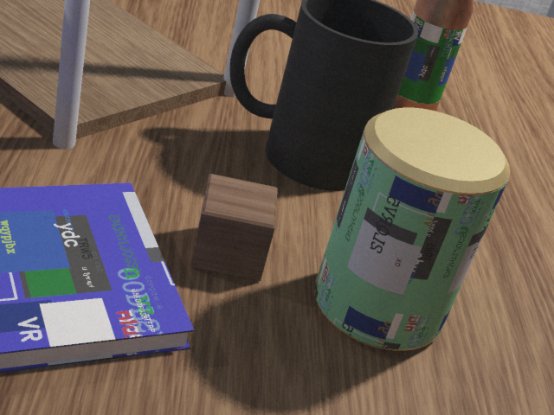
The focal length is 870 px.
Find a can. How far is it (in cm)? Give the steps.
Position in the image: (409, 226)
Edge pixels: (354, 339), (453, 117)
Span in pixels = √((453 - 354)² + (339 - 117)²) = 243 px
True span ≈ 12.6 cm
Depth = focal length × true span / span in pixels = 870 × 12.6 / 243 = 45.1 cm
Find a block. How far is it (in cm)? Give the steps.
Position in the image: (235, 227)
Edge pixels: (226, 274), (246, 180)
Span in pixels = √((246 - 226)² + (274 - 180)²) = 96 px
True span ≈ 5.3 cm
Depth = focal length × true span / span in pixels = 870 × 5.3 / 96 = 48.0 cm
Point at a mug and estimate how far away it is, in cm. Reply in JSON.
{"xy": [327, 84], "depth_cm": 53.4}
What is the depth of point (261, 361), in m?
0.433
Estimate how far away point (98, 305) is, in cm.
42.1
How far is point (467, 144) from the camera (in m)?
0.430
